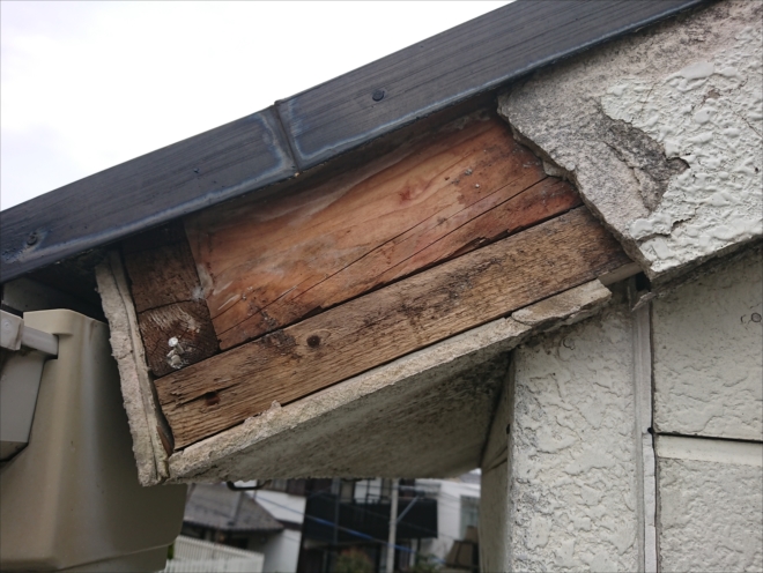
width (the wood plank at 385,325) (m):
0.069
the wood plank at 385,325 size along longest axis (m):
0.490
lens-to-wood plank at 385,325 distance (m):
0.687
